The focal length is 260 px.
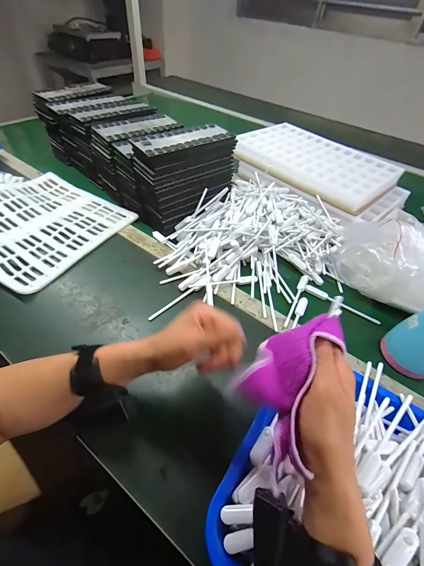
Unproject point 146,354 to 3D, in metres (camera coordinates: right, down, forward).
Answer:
(-0.073, 0.079, 0.287)

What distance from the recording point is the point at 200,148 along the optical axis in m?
0.504

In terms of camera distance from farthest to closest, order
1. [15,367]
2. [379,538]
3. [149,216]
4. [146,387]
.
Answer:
[149,216], [146,387], [15,367], [379,538]

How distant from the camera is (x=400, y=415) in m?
0.321

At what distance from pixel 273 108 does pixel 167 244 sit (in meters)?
1.135

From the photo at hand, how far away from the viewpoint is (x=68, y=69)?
5.832 feet

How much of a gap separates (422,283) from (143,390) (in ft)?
1.586

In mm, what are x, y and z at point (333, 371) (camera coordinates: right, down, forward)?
(110, 80, 236)

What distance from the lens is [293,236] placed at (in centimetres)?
56.4

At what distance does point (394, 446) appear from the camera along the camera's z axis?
297 mm

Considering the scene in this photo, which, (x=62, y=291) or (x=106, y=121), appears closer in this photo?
(x=62, y=291)

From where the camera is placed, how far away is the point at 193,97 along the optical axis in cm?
125.2

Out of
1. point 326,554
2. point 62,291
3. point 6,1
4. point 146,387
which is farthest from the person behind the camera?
point 6,1

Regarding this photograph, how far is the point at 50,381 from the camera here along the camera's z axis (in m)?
0.298

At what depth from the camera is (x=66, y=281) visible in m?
0.484

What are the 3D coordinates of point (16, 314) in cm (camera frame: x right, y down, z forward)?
(-33.0, 5.4, 43.9)

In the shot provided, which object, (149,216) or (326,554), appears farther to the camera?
(149,216)

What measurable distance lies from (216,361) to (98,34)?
2.262 m

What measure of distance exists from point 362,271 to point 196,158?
1.306 ft

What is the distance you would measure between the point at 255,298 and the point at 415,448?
0.956 feet

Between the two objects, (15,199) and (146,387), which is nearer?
(146,387)

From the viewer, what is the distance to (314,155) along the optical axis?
0.741 meters

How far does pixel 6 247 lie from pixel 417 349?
745 mm
